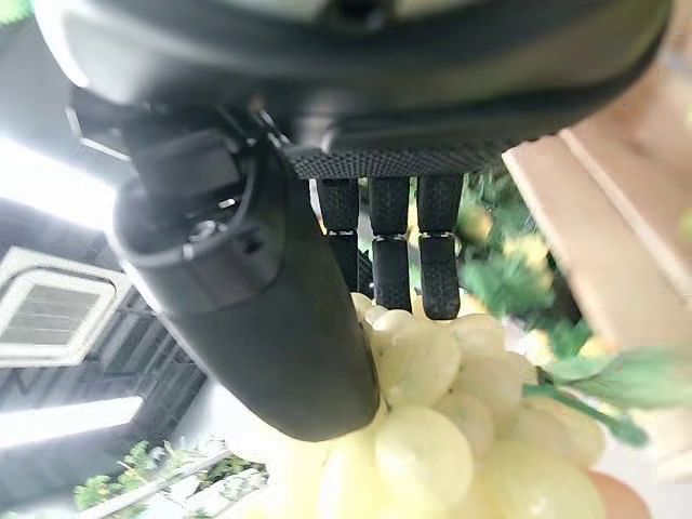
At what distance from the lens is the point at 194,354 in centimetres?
6.1

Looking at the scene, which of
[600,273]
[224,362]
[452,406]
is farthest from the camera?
[600,273]

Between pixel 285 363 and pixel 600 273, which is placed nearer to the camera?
pixel 285 363

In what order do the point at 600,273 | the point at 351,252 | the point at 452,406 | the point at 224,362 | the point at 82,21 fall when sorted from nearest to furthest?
the point at 82,21 < the point at 224,362 < the point at 452,406 < the point at 351,252 < the point at 600,273

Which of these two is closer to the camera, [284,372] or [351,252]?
[284,372]

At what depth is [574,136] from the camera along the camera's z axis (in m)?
0.333

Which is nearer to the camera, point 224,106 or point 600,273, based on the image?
point 224,106

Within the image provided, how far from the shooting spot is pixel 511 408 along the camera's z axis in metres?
0.094

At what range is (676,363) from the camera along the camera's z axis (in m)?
0.112

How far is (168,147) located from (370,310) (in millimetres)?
86

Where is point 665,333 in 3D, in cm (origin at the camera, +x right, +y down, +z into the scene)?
(18.9, 3.8, 18.6)

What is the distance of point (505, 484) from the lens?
0.081 m

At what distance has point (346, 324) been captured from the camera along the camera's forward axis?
2.68 inches

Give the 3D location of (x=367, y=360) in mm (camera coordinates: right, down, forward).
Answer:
(6, 22, 78)

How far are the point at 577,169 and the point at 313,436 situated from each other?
0.343m

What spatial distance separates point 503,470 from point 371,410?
0.124ft

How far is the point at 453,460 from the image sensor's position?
7.3 cm

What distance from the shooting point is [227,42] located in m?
0.040

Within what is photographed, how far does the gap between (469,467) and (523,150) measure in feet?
1.115

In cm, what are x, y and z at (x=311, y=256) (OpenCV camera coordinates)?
(-0.6, -0.2, 5.8)

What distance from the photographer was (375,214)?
0.147m

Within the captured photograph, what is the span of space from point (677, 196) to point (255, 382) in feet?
1.195

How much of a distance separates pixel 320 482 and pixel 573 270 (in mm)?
222
